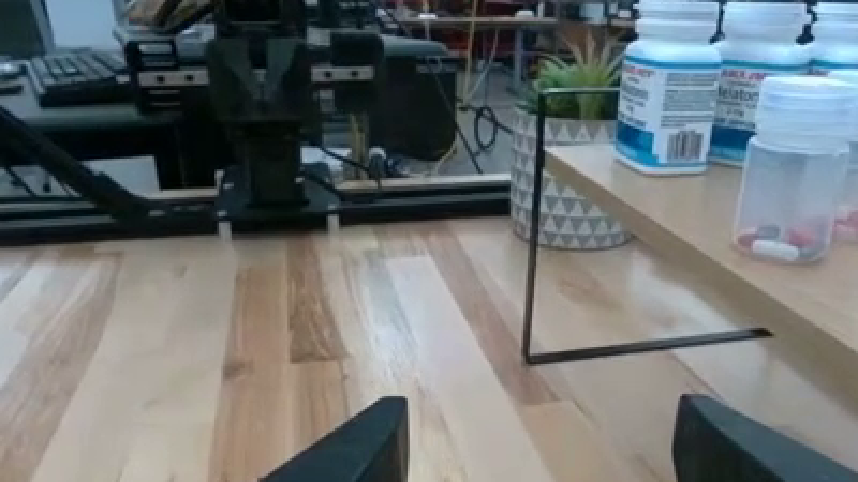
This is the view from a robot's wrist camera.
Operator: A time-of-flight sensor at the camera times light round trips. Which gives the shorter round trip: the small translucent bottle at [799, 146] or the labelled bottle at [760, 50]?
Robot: the small translucent bottle
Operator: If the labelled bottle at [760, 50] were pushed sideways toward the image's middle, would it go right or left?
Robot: left
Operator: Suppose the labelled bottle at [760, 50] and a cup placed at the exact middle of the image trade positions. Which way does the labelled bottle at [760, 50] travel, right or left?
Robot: left
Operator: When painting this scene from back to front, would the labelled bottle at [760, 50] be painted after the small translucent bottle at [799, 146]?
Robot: no
